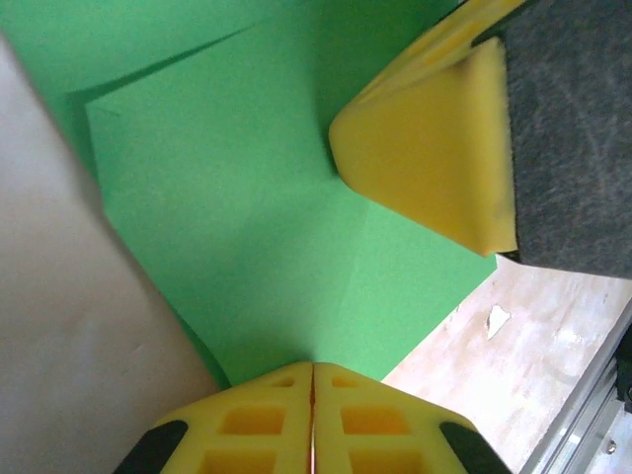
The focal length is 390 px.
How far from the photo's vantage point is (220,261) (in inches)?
2.98

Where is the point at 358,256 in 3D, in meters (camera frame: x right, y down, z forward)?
(0.012, 0.004, 0.097)

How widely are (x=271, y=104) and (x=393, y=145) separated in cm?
2.6

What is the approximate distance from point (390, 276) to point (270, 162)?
0.048 meters

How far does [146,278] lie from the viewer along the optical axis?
68 mm

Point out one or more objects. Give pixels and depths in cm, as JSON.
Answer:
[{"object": "small white chip", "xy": [497, 318], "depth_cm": 14.6}]

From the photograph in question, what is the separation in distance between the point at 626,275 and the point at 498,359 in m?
0.104

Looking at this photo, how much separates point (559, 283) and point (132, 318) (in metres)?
0.179

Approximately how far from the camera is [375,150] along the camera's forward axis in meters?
0.072

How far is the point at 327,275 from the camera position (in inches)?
3.63

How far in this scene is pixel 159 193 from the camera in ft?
0.219

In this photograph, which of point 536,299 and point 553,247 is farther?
point 536,299

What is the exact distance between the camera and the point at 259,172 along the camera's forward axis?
7.7cm

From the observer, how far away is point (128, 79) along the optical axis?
61mm

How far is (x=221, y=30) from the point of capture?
0.068 meters

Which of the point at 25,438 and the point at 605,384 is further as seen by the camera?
the point at 605,384

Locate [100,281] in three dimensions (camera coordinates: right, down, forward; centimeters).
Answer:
(-3.5, 0.7, 6.4)
